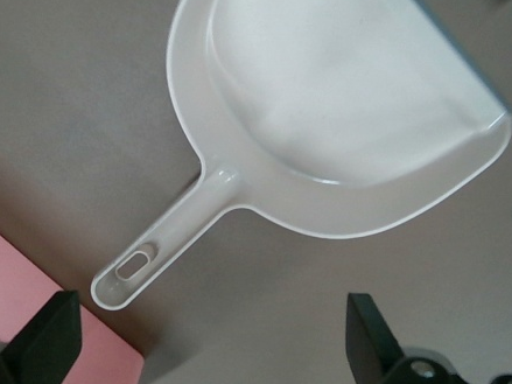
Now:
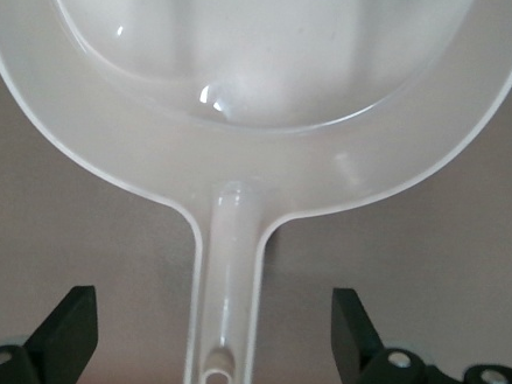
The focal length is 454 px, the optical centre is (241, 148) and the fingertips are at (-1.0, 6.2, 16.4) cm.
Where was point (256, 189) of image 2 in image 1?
[241, 180]
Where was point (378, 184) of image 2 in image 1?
[302, 224]
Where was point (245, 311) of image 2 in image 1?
[186, 237]
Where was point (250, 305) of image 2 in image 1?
[192, 236]
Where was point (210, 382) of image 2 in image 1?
[135, 257]
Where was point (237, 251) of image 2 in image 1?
[209, 204]
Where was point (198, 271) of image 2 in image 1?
[184, 200]
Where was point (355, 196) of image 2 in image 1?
[287, 221]
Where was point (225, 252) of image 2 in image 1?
[202, 200]
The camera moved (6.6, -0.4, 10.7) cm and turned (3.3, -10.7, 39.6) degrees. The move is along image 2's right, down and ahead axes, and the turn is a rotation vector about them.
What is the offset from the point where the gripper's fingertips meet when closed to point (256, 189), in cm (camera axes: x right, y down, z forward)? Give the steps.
In image 1: (241, 180)
Lens distortion: small
Corrected for the turn = (241, 180) rotated by (-3.3, 10.7, -39.6) degrees = (350, 169)
Shift in x = 350 - 256 = 94 px
Pixels from centre = 350 - 241 = 109 px
Depth = (focal length * move right - pixels from centre * move ahead) / shift = (454 * 6.6 - 109 * 10.7) / 94 = (2996.4 - 1166.3) / 94 = 1830.1 / 94 = 19.5 cm
Right of the camera = (x - centre x) * depth / focal length = (256 - 241) * 19.5 / 454 = 0.6 cm
Down from the camera = (y - centre y) * depth / focal length = (189 - 148) * 19.5 / 454 = 1.8 cm
From the fingertips = (right, down, depth) - fingertips = (0.6, 1.8, 19.5) - (-1.0, 6.2, 16.4) = (1.6, -4.4, 3.1) cm
Is that point where the fingertips would close? no
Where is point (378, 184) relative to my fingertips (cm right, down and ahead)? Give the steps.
In image 1: (302, 224)
Lens distortion: small
Corrected for the turn = (302, 224) rotated by (-3.3, 10.7, -39.6) degrees = (432, 164)
Shift in x = 432 - 378 = 54 px
Pixels from centre = 432 - 241 = 191 px
Depth = (focal length * move right - pixels from centre * move ahead) / shift = (454 * 6.6 - 191 * 10.7) / 54 = (2996.4 - 2043.7) / 54 = 952.7 / 54 = 17.6 cm
Right of the camera = (x - centre x) * depth / focal length = (378 - 241) * 17.6 / 454 = 5.3 cm
Down from the camera = (y - centre y) * depth / focal length = (184 - 148) * 17.6 / 454 = 1.4 cm
From the fingertips = (right, down, depth) - fingertips = (5.3, 1.4, 17.6) - (-1.0, 6.2, 16.4) = (6.3, -4.8, 1.2) cm
Is that point where the fingertips would close? no
